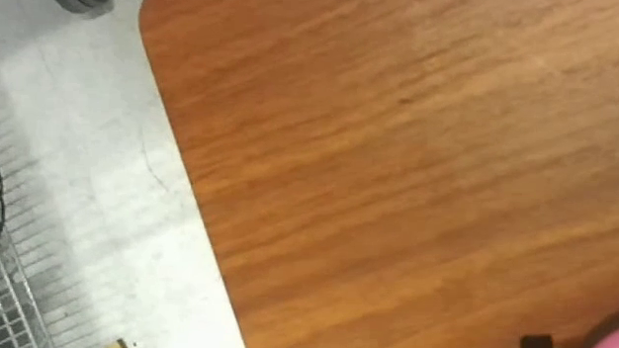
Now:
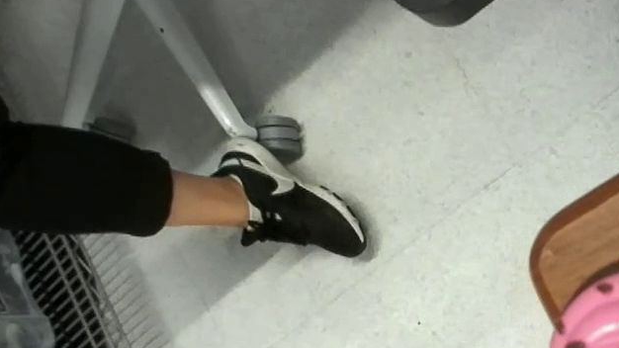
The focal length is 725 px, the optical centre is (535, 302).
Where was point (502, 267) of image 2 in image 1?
hidden
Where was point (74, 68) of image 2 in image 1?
out of view
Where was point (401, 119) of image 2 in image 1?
out of view
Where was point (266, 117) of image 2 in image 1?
out of view
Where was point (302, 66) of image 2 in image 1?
out of view
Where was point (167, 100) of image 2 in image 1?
out of view
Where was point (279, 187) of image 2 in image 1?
out of view
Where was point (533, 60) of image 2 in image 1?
out of view
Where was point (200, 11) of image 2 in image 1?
out of view
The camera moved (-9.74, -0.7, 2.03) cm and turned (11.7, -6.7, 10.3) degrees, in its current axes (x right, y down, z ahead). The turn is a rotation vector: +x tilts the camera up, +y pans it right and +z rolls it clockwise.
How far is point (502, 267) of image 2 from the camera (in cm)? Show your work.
In image 1: hidden, so can't triangulate
Depth ≈ 99.3 cm
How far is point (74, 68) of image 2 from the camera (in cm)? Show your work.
In image 1: out of view, so can't triangulate
Depth ≈ 113.4 cm
